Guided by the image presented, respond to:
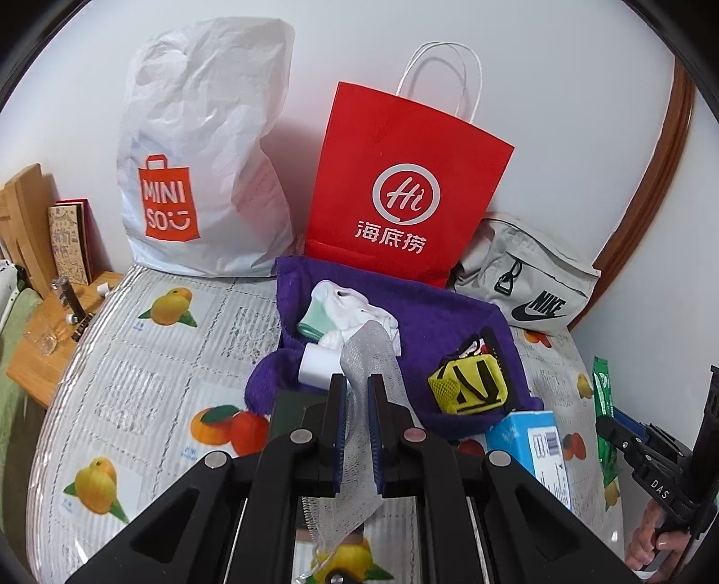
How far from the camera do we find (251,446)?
8.89 inches

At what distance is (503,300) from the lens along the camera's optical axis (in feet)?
1.387

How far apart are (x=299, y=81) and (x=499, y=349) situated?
499mm

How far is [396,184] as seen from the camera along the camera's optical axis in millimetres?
310

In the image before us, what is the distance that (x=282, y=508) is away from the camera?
0.048m

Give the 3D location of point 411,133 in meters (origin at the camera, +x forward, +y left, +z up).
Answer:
(0.263, -0.064, 0.204)

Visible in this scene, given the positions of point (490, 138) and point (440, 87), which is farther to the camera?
point (440, 87)

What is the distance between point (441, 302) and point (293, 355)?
0.252 m

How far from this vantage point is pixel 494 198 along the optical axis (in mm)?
440

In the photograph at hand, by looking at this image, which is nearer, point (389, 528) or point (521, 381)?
point (389, 528)

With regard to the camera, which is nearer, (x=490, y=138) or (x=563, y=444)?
(x=490, y=138)

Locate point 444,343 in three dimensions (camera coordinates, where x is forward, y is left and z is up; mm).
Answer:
(382, -128, -45)

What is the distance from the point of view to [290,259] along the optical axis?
1.146ft

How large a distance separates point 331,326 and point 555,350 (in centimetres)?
46.9

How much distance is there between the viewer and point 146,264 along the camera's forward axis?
31.4 cm

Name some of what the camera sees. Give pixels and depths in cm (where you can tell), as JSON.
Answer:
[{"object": "purple towel", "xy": [432, 315], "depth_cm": 41.2}, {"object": "white mesh cloth", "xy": [369, 355]}, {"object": "yellow pouch", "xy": [470, 382], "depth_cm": 32.3}, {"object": "white block", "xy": [317, 366], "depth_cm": 24.6}]

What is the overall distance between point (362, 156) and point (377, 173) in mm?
28

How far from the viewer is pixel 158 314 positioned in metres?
0.285
